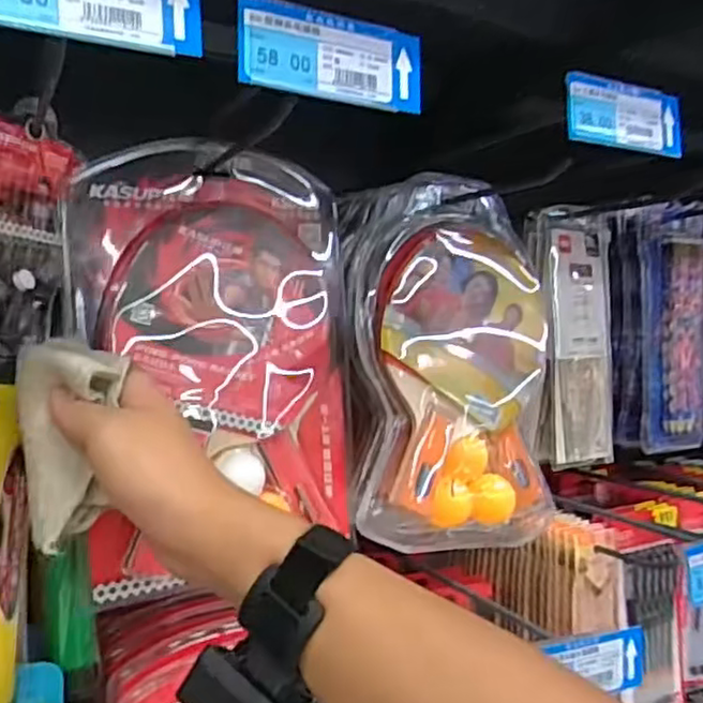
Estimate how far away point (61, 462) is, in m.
0.370
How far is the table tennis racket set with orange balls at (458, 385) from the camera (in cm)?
58.9
